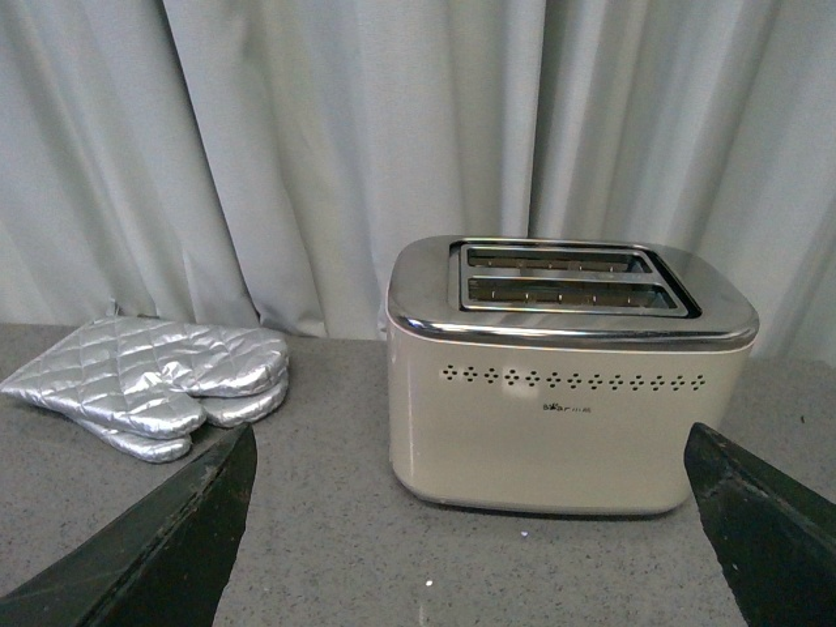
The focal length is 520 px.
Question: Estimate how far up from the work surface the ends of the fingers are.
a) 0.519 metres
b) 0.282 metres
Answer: b

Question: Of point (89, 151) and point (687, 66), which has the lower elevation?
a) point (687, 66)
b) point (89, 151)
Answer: b

